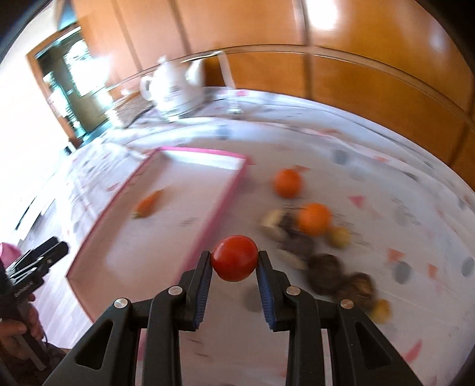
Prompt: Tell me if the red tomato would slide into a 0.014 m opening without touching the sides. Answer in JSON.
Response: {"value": false}

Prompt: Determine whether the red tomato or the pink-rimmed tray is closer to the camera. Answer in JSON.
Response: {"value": "red tomato"}

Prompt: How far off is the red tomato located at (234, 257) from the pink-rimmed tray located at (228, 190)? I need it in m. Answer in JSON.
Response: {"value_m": 0.130}

